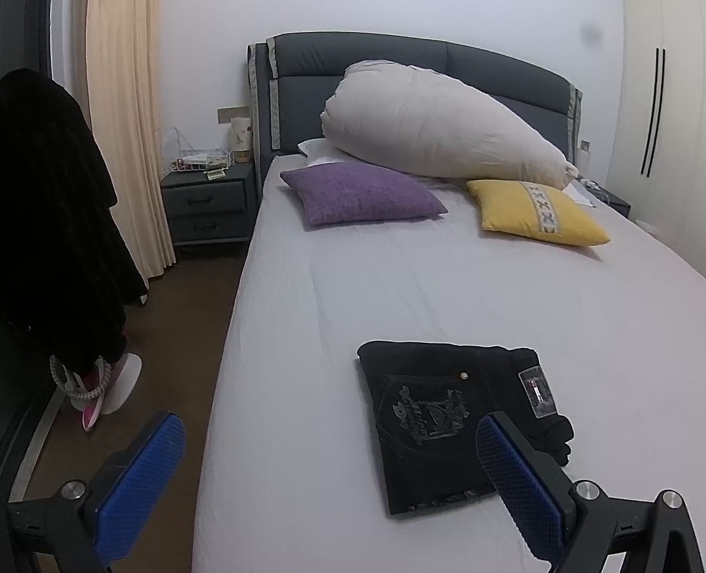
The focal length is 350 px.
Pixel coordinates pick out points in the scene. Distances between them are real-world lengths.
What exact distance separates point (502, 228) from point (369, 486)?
0.884 metres

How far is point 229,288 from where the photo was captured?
6.284ft

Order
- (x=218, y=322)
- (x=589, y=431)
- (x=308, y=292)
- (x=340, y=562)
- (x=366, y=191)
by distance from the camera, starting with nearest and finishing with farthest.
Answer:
(x=340, y=562) < (x=589, y=431) < (x=308, y=292) < (x=366, y=191) < (x=218, y=322)

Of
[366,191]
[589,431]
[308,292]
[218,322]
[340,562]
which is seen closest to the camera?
[340,562]

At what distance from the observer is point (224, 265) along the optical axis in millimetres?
2148

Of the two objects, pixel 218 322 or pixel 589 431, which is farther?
pixel 218 322

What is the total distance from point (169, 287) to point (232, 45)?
164.6cm

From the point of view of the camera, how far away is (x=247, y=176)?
2.029 metres

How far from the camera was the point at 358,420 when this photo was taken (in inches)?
17.03

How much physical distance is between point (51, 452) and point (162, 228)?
58.77 inches

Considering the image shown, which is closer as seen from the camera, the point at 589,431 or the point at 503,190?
the point at 589,431

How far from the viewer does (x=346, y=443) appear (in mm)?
402

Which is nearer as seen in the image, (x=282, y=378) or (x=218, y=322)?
(x=282, y=378)

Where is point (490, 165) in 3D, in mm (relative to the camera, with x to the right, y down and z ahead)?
(551, -495, 1301)

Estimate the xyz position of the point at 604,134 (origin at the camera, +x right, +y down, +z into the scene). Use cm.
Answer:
(200.8, -126.4, 211.6)

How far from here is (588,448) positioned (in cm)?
38.3

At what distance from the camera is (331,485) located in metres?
0.350

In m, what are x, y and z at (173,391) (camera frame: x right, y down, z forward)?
(-0.715, 0.409, 1.245)

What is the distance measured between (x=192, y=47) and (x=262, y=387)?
7.961ft

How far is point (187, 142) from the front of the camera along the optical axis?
217.8 centimetres

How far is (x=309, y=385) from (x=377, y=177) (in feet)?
2.619

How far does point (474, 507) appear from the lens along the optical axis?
32.6 cm

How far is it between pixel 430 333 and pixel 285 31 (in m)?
2.211
